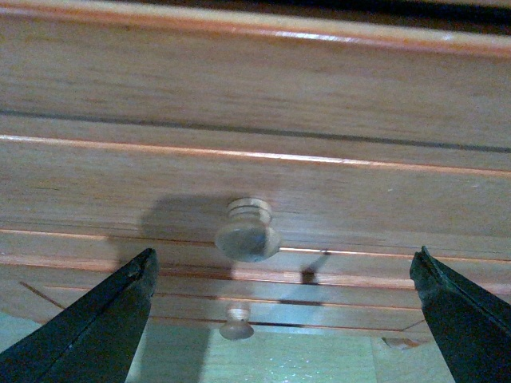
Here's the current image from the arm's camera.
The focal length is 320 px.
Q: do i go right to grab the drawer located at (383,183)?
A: yes
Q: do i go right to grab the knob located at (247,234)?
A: no
